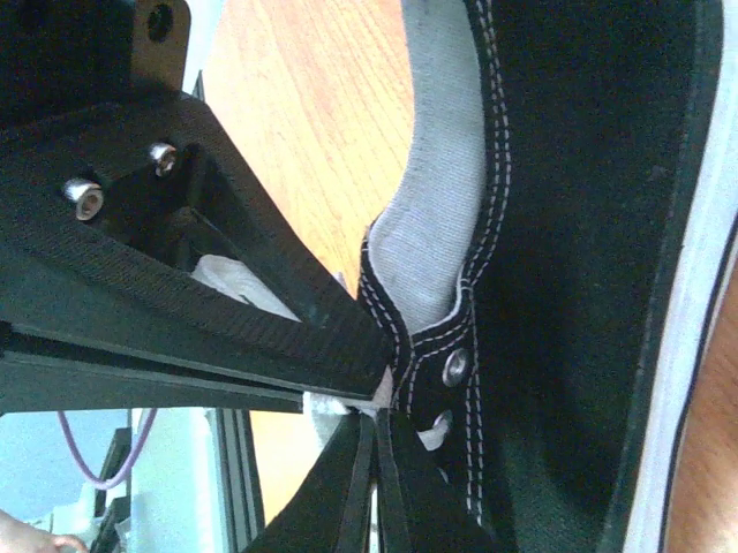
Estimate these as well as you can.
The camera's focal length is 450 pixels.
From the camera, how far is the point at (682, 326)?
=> Approx. 88 mm
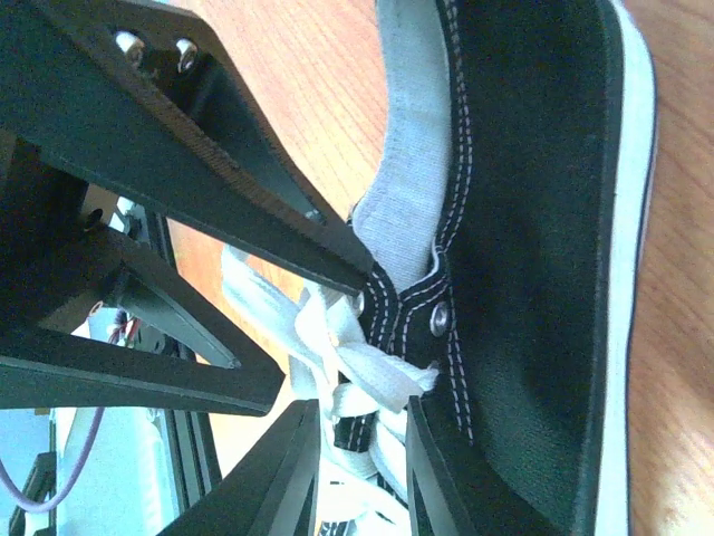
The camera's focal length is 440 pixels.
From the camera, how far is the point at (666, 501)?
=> Approx. 110 mm
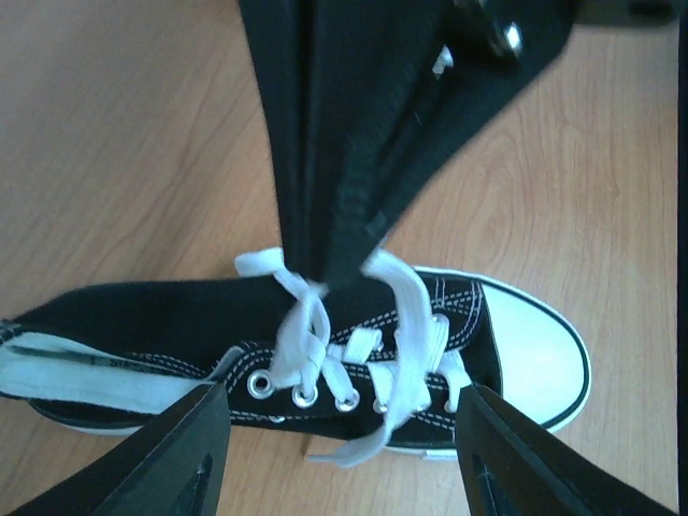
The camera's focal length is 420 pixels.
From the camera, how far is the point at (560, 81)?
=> Approx. 318 mm
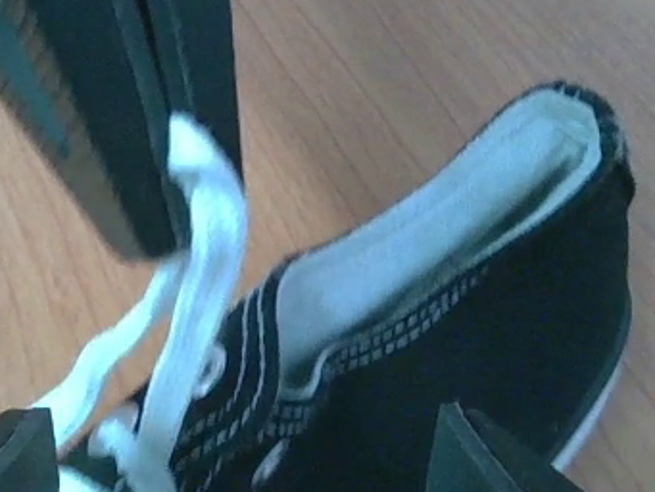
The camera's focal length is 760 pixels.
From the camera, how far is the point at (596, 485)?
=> Approx. 186 mm
